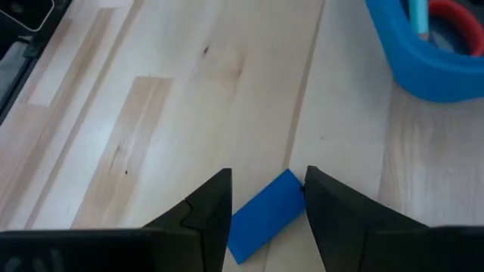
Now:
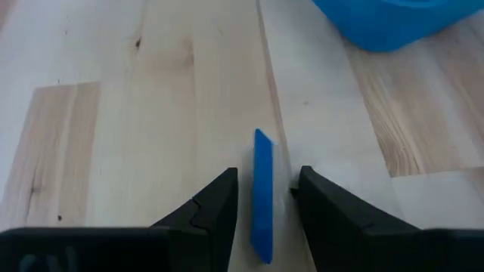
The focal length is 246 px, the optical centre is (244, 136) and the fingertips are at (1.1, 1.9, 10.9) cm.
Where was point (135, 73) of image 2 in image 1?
[198, 77]
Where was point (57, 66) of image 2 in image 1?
[151, 60]
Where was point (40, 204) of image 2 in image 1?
[119, 159]
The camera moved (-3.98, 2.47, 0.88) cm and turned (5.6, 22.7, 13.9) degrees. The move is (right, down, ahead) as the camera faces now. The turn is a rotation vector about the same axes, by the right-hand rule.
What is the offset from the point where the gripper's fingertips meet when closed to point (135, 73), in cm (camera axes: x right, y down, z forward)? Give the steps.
In image 1: (198, 77)
Lens distortion: small
With the camera's turn undone = (198, 77) rotated by (-5.6, -22.7, -13.9) degrees = (72, 122)
Disparity in x = 72 - 135 = -63 px
Pixels from centre = 72 - 244 = -172 px
Depth = (focal length · move right - pixels from centre · move ahead) / disparity = (246 · (-3.98) - (-172) · 0.88) / (-63) = (-979.08 - (-151.36)) / (-63) = -827.72 / (-63) = 13.1 cm
Right of the camera = (x - centre x) · depth / focal length = (135 - 244) · 13.1 / 246 = -5.8 cm
Down from the camera = (y - centre y) · depth / focal length = (73 - 136) · 13.1 / 246 = -3.4 cm
From the fingertips = (right, down, depth) - fingertips = (-5.8, -3.4, 13.1) - (1.1, 1.9, 10.9) = (-6.9, -5.3, 2.2) cm
Between the fingers? no
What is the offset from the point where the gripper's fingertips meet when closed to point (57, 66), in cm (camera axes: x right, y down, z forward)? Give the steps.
In image 1: (151, 60)
Lens distortion: small
With the camera's turn undone = (151, 60) rotated by (-5.6, -22.7, -13.9) degrees = (-3, 112)
Disparity in x = -3 - 57 = -60 px
Pixels from centre = -3 - 244 = -247 px
Depth = (focal length · move right - pixels from centre · move ahead) / disparity = (246 · (-3.98) - (-247) · 0.88) / (-60) = (-979.08 - (-217.36)) / (-60) = -761.72 / (-60) = 12.7 cm
Right of the camera ≈ -9.8 cm
Down from the camera ≈ -3.7 cm
From the fingertips = (right, down, depth) - fingertips = (-9.8, -3.7, 12.7) - (1.1, 1.9, 10.9) = (-10.9, -5.6, 1.8) cm
Between the fingers? no
